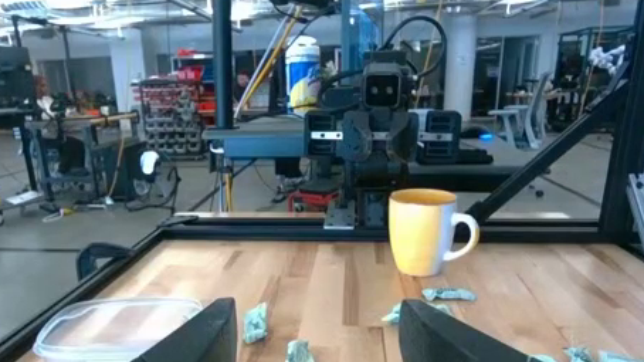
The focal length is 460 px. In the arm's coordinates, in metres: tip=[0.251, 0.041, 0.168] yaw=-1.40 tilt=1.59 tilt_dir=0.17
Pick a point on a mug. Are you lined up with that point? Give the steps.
Mug: at (423, 215)
Where the gripper would land if lowered vertically: below the image
Gap right in the image ≈ 0.135 m
Gap up in the image ≈ 0.354 m
Image right, in the arm's axes = (cos(yaw), sin(yaw)) = (cos(-1.40), sin(-1.40)) = (0.170, -0.985)
Image up, in the arm's axes = (-sin(yaw), cos(yaw)) = (0.985, 0.170)
Move = gap right * image right + gap up * image up = 0.135 * (0.170, -0.985) + 0.354 * (0.985, 0.170) = (0.372, -0.073) m
Goal = tip + move = (0.251, 0.041) + (0.372, -0.073) = (0.623, -0.032) m
Distance to move = sqrt(0.372^2 + (-0.073)^2) = 0.379 m
Lined up (within 0.02 m)? 0.379 >= 0.02, so no
